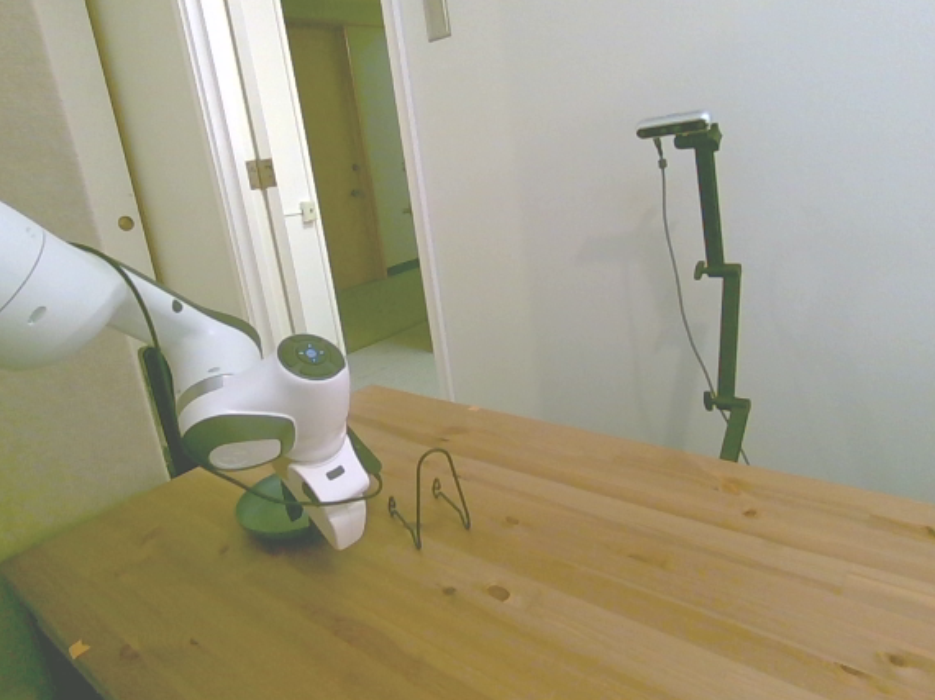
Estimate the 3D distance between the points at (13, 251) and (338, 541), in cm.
46.0
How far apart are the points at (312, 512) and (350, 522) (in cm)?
7.0
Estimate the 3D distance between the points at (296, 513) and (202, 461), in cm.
28.4
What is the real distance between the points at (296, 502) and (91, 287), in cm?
46.2
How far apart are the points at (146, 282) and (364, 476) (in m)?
0.32
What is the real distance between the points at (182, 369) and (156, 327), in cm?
5.4
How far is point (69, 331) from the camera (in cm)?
49.1
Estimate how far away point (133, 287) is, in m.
0.60
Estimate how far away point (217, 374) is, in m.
0.66
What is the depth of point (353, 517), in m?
0.74
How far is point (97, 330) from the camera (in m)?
0.52
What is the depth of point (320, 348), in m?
0.67
